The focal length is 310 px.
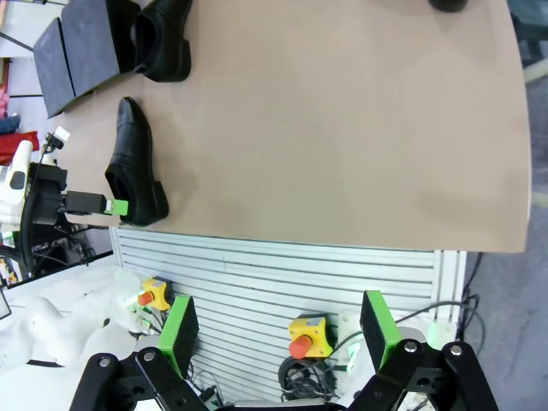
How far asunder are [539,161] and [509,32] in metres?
0.965

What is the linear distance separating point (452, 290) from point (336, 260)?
235mm

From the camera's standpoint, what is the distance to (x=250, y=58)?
0.448 m

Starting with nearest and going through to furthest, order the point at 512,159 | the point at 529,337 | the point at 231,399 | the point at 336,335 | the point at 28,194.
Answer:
the point at 512,159, the point at 28,194, the point at 336,335, the point at 231,399, the point at 529,337

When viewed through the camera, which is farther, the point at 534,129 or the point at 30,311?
the point at 534,129

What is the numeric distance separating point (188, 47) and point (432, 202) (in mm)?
475

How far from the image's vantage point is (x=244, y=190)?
50.5cm

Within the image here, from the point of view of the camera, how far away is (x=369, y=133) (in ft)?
1.267

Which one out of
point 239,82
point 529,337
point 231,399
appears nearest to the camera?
point 239,82

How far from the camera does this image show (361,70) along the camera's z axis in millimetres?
371

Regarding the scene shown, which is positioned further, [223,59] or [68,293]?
[68,293]

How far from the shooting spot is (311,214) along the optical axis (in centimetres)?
45.4

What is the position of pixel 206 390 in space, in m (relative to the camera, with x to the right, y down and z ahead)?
(-0.218, 0.582, 0.886)

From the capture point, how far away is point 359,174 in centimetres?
40.6

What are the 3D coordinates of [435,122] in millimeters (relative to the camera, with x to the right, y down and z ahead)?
(200, -110, 341)

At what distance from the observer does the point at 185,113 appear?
535 millimetres

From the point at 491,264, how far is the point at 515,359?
1.751 ft

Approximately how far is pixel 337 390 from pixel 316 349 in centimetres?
15.6

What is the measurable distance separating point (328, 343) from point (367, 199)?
1.183ft

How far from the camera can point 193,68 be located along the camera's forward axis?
0.506m

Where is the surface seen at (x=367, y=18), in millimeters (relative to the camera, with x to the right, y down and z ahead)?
(126, -258, 348)

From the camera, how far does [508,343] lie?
40.98 inches

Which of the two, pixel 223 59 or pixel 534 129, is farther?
pixel 534 129
